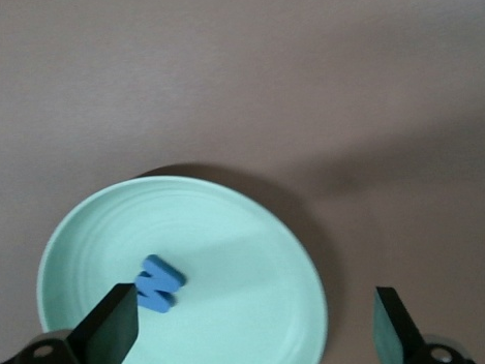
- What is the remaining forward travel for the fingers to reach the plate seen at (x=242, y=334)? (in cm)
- 12.3 cm or so.
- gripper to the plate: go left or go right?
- Should be left.
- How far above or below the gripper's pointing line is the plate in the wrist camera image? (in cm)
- About 8.1 cm down.
